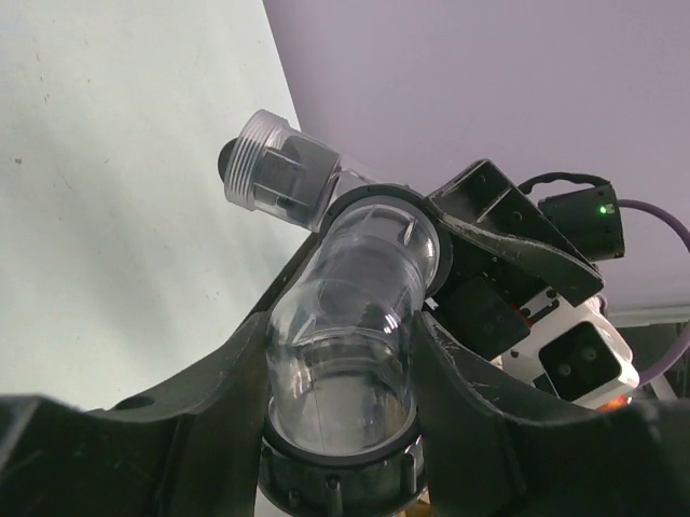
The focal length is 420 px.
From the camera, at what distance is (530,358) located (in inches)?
10.32

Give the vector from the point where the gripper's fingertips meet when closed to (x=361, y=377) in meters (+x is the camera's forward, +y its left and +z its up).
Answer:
(-0.027, -0.005, -0.015)

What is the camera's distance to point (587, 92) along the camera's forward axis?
699mm

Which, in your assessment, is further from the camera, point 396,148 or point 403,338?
point 396,148

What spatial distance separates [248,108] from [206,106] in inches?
4.14

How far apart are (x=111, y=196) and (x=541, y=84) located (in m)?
0.678

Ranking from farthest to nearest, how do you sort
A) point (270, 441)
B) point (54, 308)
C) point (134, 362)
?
point (134, 362) → point (54, 308) → point (270, 441)

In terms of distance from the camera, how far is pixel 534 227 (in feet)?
0.718

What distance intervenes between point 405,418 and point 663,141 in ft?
2.679

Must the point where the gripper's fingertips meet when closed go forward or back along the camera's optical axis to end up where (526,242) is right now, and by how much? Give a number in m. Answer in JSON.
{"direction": "forward", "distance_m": 0.061}

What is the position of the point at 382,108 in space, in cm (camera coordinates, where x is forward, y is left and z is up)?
(79.7, -5.8, 29.3)

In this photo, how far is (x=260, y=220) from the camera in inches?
23.59

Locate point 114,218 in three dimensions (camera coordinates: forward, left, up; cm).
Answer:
(36.2, 20.3, 3.9)

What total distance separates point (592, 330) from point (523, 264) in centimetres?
7.0

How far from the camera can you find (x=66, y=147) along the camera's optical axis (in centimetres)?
32.6

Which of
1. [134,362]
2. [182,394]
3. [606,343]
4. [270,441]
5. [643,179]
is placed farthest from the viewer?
[643,179]

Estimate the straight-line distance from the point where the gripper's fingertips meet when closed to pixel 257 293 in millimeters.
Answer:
433

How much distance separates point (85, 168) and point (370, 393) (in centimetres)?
33.2

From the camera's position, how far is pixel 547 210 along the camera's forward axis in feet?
0.799

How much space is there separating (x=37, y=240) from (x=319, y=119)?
62.1 centimetres

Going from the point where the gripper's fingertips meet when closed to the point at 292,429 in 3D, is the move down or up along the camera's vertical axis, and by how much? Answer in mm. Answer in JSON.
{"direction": "down", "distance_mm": 29}

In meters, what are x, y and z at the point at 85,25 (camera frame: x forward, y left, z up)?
(0.358, 0.227, 0.204)

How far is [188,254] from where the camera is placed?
1.458 feet

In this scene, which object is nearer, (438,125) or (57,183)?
(57,183)

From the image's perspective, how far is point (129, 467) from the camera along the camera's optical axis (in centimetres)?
5.2

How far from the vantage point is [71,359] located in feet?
1.000

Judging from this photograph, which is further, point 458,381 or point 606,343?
point 606,343
